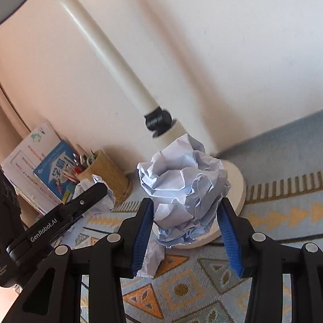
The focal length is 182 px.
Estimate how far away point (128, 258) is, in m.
0.067
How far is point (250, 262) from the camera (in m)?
0.064
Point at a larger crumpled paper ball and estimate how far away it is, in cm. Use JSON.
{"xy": [184, 183], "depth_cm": 9.9}
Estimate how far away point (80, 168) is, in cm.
38.0
